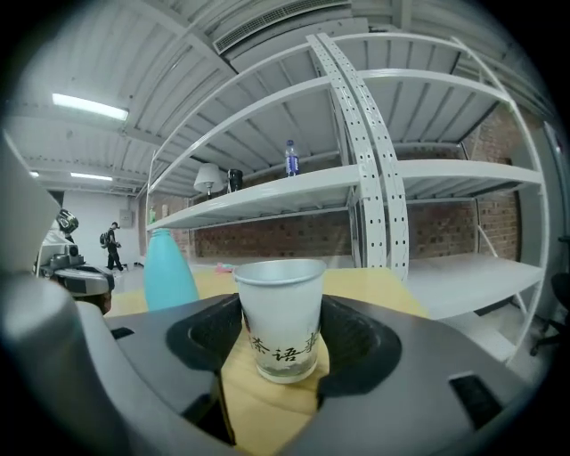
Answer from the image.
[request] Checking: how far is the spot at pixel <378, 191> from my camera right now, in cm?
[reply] approximately 29.6 cm
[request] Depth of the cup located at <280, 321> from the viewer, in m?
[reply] approximately 0.070 m
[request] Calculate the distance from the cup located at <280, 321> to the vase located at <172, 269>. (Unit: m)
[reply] approximately 0.162 m
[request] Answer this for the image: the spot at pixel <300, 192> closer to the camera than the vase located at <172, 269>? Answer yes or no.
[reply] no
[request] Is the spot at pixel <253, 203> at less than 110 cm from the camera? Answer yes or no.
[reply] yes
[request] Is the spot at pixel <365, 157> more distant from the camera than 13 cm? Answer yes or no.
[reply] yes
